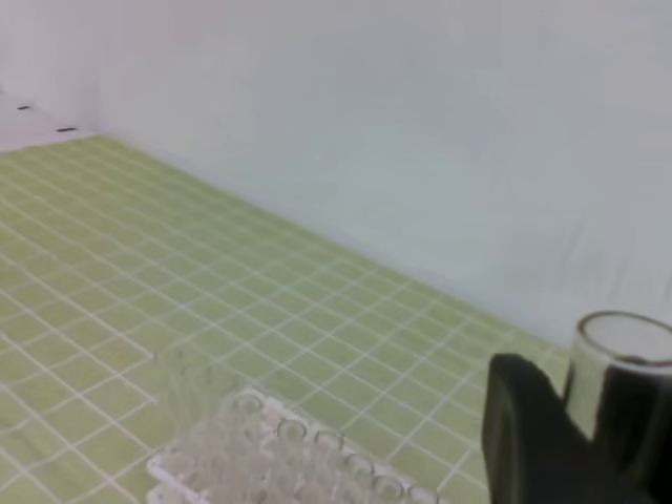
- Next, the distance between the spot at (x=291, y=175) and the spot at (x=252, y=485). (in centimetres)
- 57.1 centimetres
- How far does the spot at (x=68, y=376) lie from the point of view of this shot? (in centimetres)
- 55.8 centimetres
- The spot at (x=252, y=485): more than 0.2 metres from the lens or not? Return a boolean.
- true
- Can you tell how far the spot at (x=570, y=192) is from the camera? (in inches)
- 26.7 inches
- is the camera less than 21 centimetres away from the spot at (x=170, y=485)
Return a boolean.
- false
